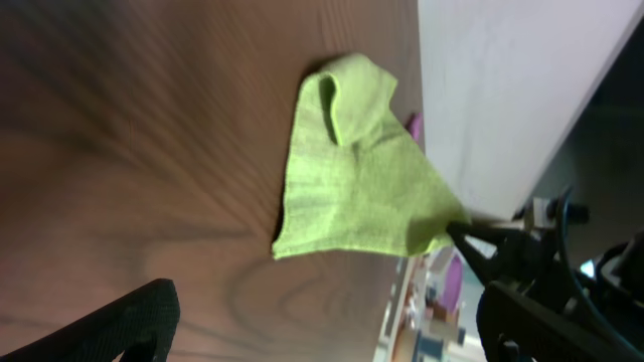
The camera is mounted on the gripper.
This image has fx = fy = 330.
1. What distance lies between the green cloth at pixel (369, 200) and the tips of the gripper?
That's about 31.5 centimeters.
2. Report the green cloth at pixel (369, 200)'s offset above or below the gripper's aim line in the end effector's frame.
Shift 12.7 centimeters down.
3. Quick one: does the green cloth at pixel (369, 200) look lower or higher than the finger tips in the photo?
In the photo, the green cloth at pixel (369, 200) appears higher than the finger tips.
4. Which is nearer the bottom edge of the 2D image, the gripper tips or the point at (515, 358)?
The point at (515, 358) is closer to the bottom edge than the gripper tips.
